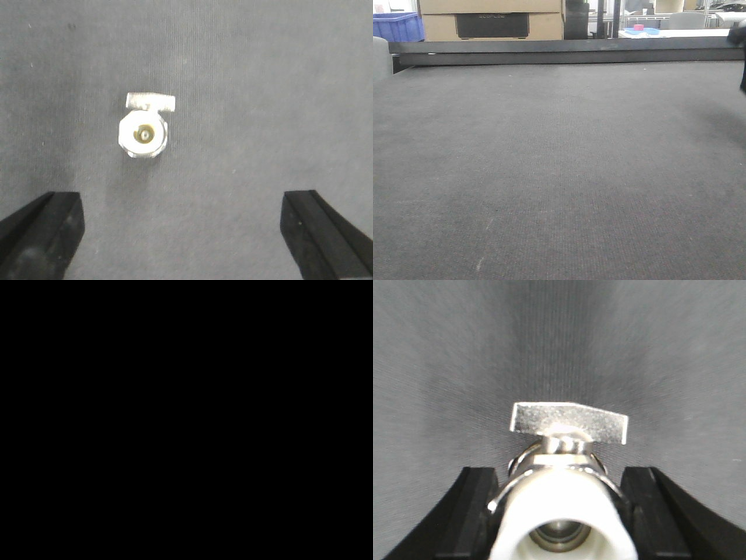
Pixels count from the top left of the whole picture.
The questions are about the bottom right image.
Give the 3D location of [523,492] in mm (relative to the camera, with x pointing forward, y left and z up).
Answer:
(89, 11, -25)

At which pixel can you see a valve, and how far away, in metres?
[568,423], 0.113 metres

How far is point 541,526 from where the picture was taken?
103 millimetres

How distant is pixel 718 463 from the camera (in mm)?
205

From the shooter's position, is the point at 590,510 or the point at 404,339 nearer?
the point at 590,510

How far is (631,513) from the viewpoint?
0.299 ft

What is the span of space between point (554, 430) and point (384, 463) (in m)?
0.15

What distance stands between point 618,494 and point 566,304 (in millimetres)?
139

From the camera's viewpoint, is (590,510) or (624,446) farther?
(624,446)

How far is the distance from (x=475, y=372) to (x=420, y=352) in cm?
3.8

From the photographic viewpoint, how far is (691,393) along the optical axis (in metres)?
0.20

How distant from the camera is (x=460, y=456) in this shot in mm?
199

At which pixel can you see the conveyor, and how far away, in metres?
[559, 338], 0.194 metres

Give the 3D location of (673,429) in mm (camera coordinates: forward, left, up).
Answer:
(201, -79, -13)

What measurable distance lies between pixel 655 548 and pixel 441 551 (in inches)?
2.09

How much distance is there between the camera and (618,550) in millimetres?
84

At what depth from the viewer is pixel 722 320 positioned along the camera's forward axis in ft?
0.64

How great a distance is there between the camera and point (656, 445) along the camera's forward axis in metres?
0.20
